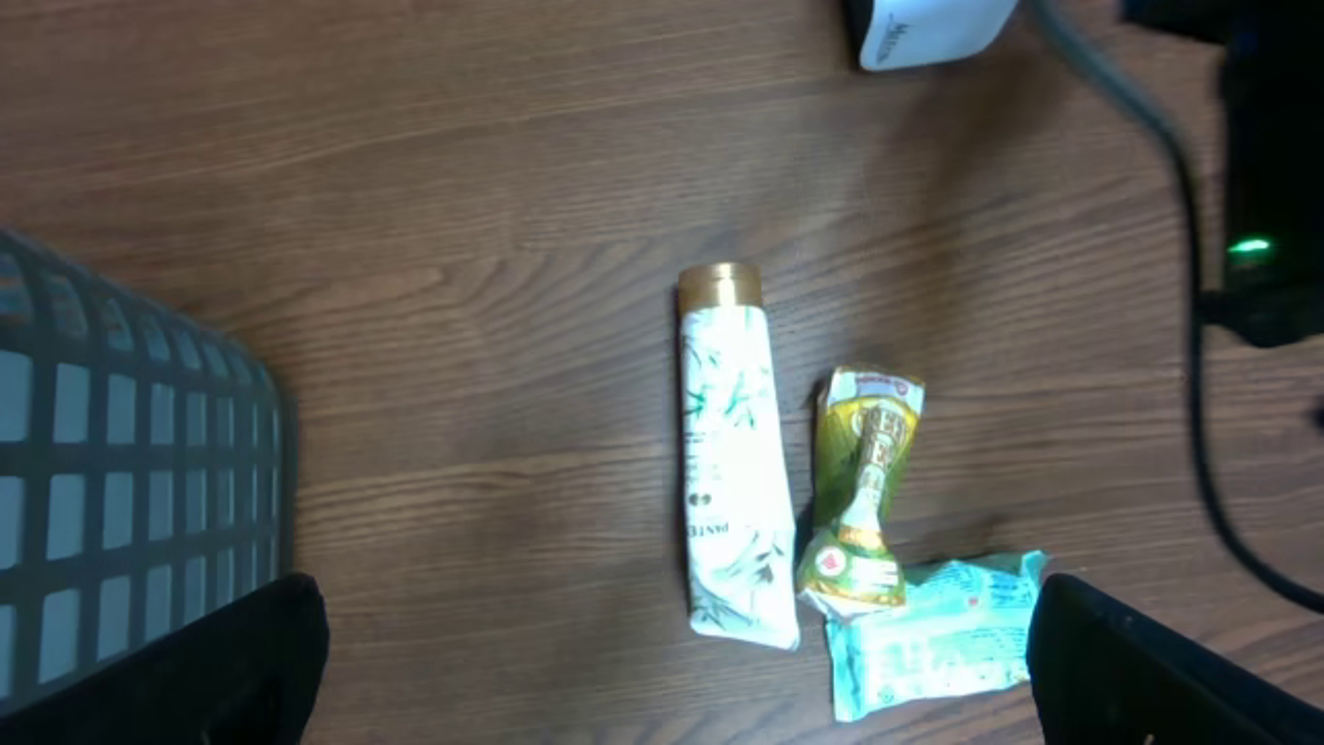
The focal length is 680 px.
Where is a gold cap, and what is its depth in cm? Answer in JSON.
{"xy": [714, 286], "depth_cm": 37.6}
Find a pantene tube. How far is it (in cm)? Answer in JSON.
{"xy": [737, 493], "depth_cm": 35.9}
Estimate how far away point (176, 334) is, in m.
0.285
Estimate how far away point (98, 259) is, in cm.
41.6
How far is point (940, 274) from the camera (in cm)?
42.4
